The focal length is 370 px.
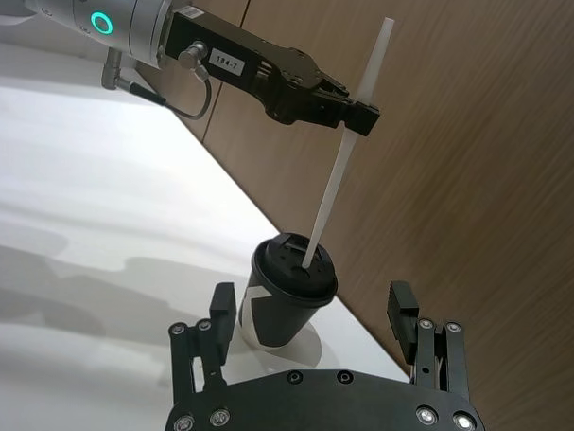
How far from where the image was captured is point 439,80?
396 mm

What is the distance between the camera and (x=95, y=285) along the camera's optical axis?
1.239 feet

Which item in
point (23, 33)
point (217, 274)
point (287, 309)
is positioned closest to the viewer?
point (287, 309)

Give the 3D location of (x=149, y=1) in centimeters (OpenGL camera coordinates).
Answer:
(-7.7, 12.1, -20.7)

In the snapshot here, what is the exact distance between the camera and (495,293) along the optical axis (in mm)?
372

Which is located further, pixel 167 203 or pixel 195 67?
pixel 167 203

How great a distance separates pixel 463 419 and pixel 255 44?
0.221 meters

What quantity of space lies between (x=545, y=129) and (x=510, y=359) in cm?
22.5

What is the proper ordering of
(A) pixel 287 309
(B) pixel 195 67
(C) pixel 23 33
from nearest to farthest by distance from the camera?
(B) pixel 195 67 → (A) pixel 287 309 → (C) pixel 23 33

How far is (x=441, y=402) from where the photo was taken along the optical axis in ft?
0.361

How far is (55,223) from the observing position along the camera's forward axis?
16.62 inches

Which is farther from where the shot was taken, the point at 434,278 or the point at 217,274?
the point at 217,274

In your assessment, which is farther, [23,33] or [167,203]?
[23,33]

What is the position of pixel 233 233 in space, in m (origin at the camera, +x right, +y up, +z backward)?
(-0.078, -0.026, -0.539)

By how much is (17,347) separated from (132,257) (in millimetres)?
144

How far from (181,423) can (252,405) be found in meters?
0.021

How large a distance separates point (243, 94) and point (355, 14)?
0.792 feet

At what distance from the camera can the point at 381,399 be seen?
112 millimetres

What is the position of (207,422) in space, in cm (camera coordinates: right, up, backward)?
(-2.3, -5.9, -10.7)

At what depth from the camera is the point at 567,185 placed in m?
0.322

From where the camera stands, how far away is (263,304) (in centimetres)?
35.5

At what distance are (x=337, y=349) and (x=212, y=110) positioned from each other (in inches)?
19.41

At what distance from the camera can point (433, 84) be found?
400mm
